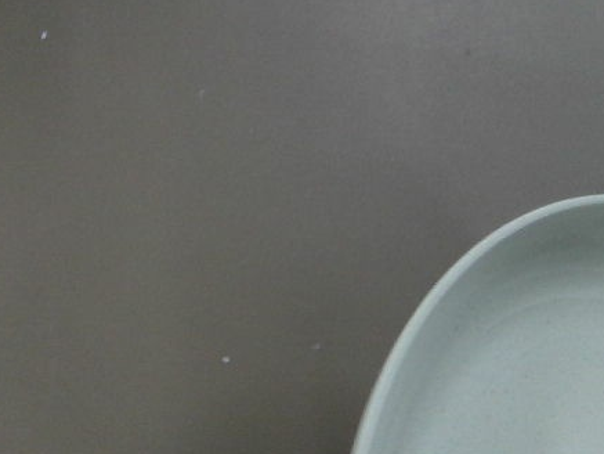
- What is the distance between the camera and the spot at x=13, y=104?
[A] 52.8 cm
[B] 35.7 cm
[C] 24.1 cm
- C
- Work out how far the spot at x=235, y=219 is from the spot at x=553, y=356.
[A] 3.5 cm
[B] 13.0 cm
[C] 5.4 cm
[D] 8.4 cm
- B
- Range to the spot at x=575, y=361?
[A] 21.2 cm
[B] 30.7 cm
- A
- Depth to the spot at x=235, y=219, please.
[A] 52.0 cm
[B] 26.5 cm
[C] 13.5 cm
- B
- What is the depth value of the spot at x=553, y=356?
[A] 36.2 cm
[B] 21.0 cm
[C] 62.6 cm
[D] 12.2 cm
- B
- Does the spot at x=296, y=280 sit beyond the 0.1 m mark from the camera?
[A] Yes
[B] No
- A
